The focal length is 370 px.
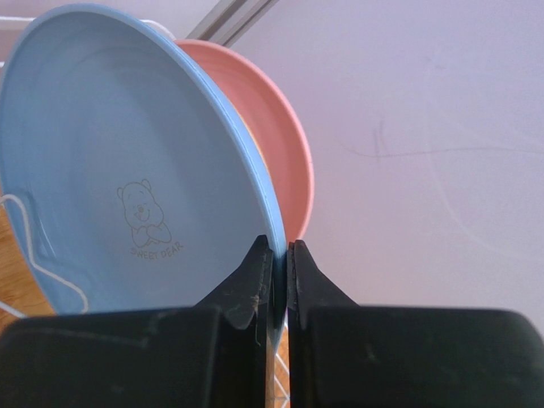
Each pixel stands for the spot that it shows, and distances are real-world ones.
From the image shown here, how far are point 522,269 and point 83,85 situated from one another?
40.4 cm

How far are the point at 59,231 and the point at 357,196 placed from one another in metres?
0.293

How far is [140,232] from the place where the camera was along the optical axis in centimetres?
19.8

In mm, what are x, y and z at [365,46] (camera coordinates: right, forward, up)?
(92, 351, 153)

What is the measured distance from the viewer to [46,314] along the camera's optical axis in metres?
0.278

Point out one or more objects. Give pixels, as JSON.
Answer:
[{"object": "grey-blue plate", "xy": [120, 170]}]

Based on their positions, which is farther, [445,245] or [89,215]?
[445,245]

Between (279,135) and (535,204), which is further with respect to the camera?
(535,204)

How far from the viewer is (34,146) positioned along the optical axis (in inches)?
8.04

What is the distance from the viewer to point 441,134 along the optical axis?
347 millimetres

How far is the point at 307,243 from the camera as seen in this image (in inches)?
18.04

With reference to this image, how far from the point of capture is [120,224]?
8.03 inches

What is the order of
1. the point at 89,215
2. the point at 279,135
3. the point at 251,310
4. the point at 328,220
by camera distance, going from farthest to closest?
the point at 328,220
the point at 279,135
the point at 89,215
the point at 251,310

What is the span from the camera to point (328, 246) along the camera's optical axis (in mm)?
448

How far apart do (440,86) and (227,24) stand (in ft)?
0.745

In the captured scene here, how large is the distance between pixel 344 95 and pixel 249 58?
0.118 m

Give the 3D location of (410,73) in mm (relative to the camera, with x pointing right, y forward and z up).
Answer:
(132, 341, 124)

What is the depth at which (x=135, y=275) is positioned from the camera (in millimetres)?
208
